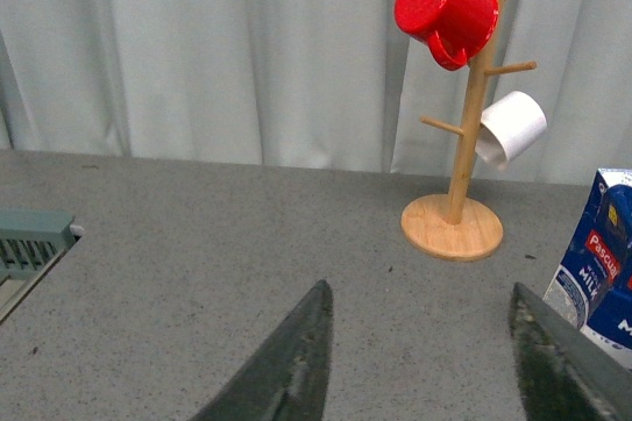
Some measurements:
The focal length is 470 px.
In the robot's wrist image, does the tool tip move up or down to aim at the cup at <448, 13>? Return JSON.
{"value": "up"}
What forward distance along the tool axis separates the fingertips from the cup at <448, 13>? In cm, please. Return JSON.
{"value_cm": 34.6}
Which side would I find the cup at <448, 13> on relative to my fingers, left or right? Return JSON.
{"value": "right"}
